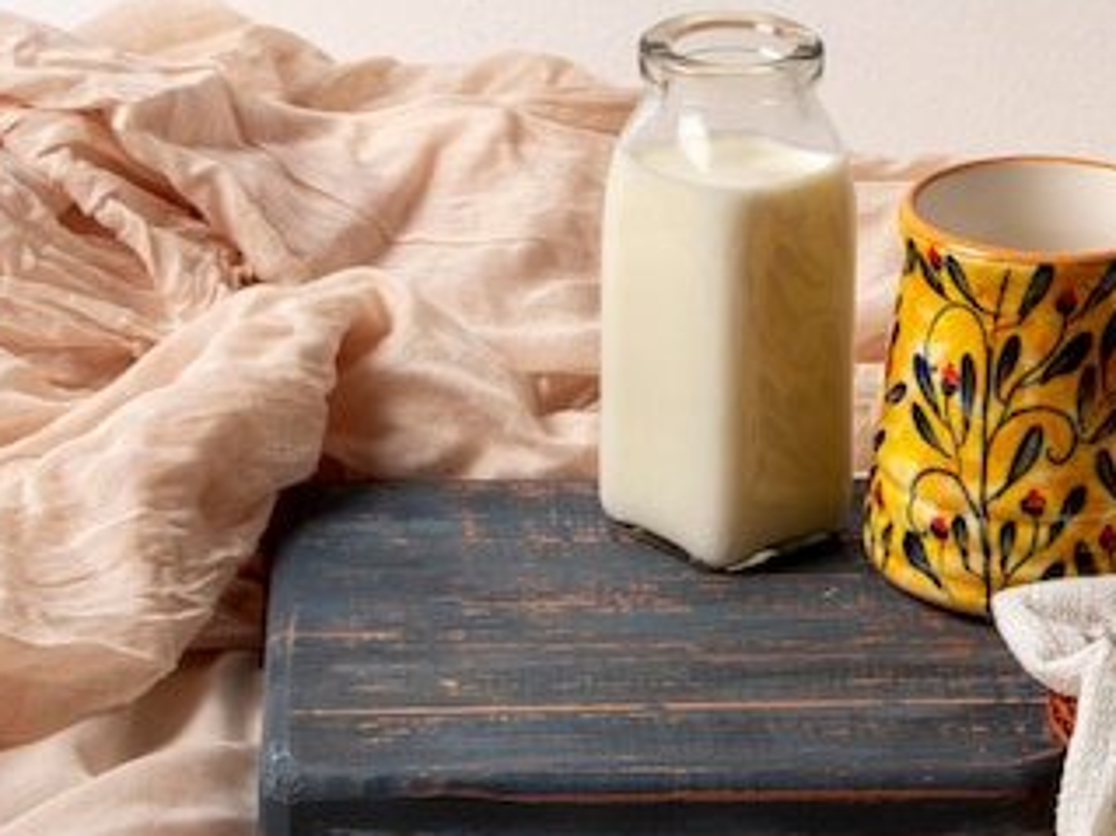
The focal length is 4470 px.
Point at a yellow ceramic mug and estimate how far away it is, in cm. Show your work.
Position in the image: (1047, 383)
Edges: (981, 613), (1103, 166)
Size in the image = √((1103 - 981)² + (613 - 166)²) = 463 px
Physical size ≈ 12.1 cm
Distance from the camera = focal length × physical size / size in the image = 4470 × 12.1 / 463 = 116.8 cm
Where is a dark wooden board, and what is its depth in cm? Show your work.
Position in the image: (617, 687)
Edges: (267, 645), (1058, 743)
Size in the image = √((1058 - 267)² + (743 - 645)²) = 797 px
Physical size ≈ 20.1 cm
Distance from the camera = focal length × physical size / size in the image = 4470 × 20.1 / 797 = 112.7 cm
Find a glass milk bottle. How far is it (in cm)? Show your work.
Position in the image: (725, 295)
Edges: (725, 568), (732, 15)
Size in the image = √((732 - 725)² + (568 - 15)²) = 553 px
Physical size ≈ 14.7 cm
Distance from the camera = focal length × physical size / size in the image = 4470 × 14.7 / 553 = 118.8 cm
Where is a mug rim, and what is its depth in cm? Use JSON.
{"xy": [1044, 253], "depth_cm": 115.6}
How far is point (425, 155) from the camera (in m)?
1.426
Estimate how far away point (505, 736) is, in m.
1.105
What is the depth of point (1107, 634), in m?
1.095
